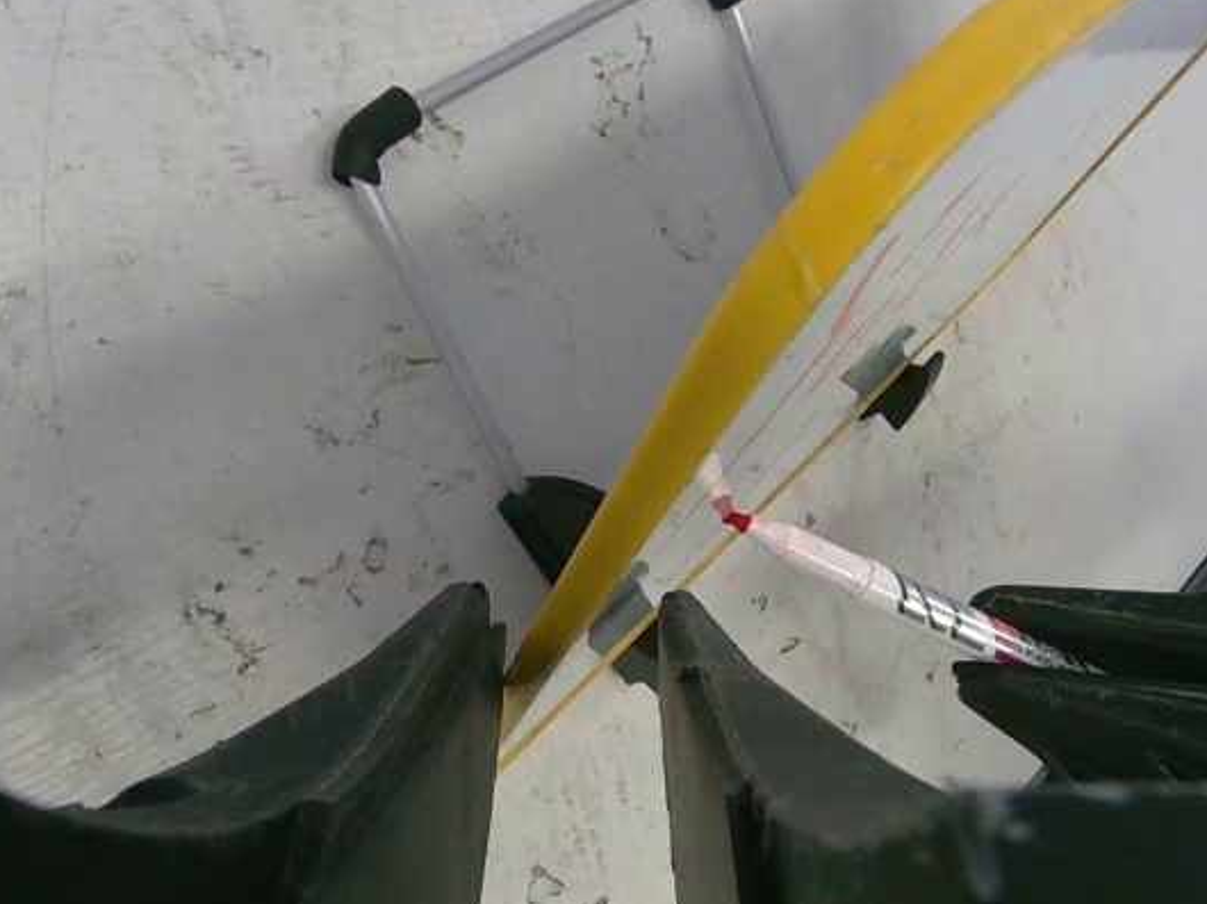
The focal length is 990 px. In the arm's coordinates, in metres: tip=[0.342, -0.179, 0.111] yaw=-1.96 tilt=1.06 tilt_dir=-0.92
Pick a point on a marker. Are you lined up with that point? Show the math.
Marker: at (823, 561)
Spot straight below the gripper: (291, 555)
Offset right in the picture ≈ 0.075 m
Offset up in the picture ≈ 0.002 m
Picture right, in the arm's axes = (cos(yaw), sin(yaw)) = (cos(-1.96), sin(-1.96)) = (-0.379, -0.925)
Picture up, in the arm's axes = (-sin(yaw), cos(yaw)) = (0.925, -0.379)
Move = offset right × picture right + offset up × picture up = 0.075 × (-0.379, -0.925) + 0.002 × (0.925, -0.379) = (-0.027, -0.070) m
New position = tip + move = (0.342, -0.179) + (-0.027, -0.070) = (0.315, -0.249) m
Distance to move = √((-0.027)² + (-0.070)²) = 0.075 m
Lined up (within 0.02 m)? 0.075 ≥ 0.02, so no
